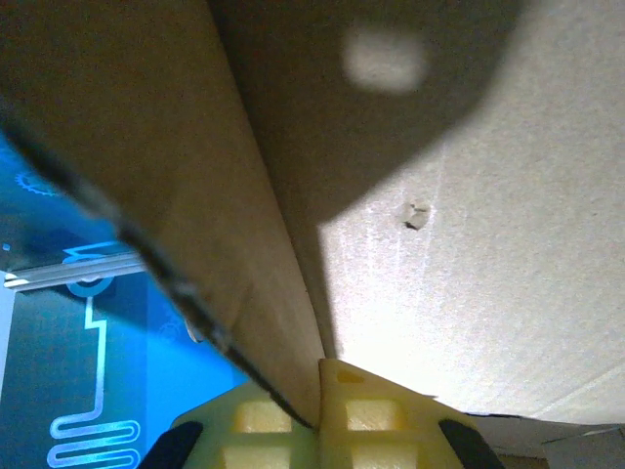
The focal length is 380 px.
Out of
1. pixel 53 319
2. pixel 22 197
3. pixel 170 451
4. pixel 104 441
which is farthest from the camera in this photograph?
pixel 53 319

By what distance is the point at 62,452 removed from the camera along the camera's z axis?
0.781 m

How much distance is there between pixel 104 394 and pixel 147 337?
14.5cm

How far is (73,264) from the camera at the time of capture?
89.1 centimetres

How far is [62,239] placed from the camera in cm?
79.1

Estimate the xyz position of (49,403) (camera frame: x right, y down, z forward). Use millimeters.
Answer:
(-573, 357, 819)

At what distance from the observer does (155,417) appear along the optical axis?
788mm

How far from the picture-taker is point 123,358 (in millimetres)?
838

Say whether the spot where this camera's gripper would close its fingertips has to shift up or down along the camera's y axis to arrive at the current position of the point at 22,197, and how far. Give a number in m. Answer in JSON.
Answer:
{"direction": "up", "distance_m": 0.102}

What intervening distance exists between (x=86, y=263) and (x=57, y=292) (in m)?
0.110

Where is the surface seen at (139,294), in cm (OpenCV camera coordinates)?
(-40.6, 13.0, 88.4)

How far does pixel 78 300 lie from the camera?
0.894 meters

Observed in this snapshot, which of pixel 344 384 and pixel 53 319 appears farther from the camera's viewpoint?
pixel 53 319

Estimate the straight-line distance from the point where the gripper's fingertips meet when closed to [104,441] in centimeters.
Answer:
90.0

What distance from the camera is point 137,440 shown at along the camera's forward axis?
30.57 inches

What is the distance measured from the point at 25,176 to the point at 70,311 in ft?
1.406

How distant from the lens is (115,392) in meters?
0.813

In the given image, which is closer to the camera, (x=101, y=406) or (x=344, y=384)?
(x=344, y=384)

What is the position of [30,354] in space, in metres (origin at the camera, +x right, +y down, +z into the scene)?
(-0.645, 0.263, 0.861)

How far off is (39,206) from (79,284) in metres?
0.308

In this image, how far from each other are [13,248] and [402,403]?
97.2 cm

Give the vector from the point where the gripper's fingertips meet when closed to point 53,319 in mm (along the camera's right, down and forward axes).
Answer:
(-611, 156, 791)

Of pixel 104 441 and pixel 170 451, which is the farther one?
pixel 104 441

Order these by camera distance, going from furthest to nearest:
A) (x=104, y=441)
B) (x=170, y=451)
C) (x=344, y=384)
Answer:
(x=104, y=441)
(x=344, y=384)
(x=170, y=451)

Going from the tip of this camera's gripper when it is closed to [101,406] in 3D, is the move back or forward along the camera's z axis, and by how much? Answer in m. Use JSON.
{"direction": "forward", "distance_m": 0.713}

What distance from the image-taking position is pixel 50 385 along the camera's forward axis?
832mm

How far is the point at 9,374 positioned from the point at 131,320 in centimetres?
29.4
